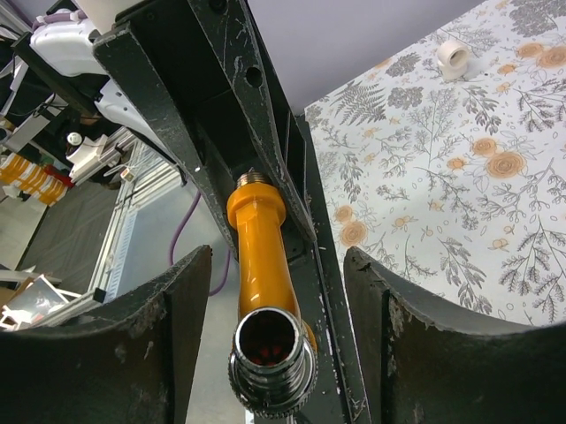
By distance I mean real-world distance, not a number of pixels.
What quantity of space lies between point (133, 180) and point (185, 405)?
1020 millimetres

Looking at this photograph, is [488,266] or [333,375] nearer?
[488,266]

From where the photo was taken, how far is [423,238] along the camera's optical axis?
16.48 inches

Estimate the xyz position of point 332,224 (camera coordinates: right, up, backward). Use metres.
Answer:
(0.074, -0.017, -0.511)

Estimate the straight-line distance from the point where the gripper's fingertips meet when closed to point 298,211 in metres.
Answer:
0.025

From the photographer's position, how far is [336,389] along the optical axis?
1.235 feet

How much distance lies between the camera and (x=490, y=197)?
40.0 cm

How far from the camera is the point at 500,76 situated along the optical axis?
48.8cm

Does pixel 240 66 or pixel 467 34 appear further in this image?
pixel 467 34

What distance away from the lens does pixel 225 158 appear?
20.5 centimetres

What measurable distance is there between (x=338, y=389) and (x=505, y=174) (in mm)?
313

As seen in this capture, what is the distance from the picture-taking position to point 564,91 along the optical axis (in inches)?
16.57

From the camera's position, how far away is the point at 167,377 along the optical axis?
3.55 inches

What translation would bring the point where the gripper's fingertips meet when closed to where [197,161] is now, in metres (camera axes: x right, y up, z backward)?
(-0.037, 0.042, -0.014)

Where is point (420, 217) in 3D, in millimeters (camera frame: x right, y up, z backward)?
(176, -6, -437)

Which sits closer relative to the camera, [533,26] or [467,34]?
[533,26]

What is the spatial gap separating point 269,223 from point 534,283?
1.034 ft

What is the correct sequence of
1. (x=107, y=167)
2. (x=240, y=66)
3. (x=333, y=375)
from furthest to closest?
(x=107, y=167)
(x=333, y=375)
(x=240, y=66)

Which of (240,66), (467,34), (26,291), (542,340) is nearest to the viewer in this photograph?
(542,340)

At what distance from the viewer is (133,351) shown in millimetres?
70

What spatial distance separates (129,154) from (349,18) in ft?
2.958

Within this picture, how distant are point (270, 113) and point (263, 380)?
11.9cm

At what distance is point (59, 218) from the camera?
3827 millimetres

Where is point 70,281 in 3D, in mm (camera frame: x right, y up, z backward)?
(-1710, -552, -2779)

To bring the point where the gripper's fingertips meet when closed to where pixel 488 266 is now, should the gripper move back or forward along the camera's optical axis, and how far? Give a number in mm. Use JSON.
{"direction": "forward", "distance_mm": 211}

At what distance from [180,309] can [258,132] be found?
90mm

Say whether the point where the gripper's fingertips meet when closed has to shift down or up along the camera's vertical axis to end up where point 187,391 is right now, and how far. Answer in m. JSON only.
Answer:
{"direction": "down", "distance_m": 0.040}
